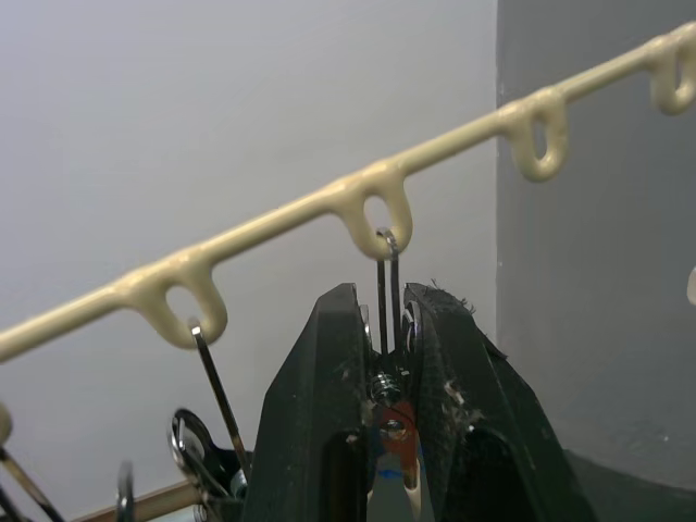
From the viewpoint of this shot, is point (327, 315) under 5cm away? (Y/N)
N
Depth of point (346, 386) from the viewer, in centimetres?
~6.5cm
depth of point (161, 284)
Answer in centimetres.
~9.0cm
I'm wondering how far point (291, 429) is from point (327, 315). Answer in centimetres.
~2.5cm
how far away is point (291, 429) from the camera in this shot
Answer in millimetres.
~61mm
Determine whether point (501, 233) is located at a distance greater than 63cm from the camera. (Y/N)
Y
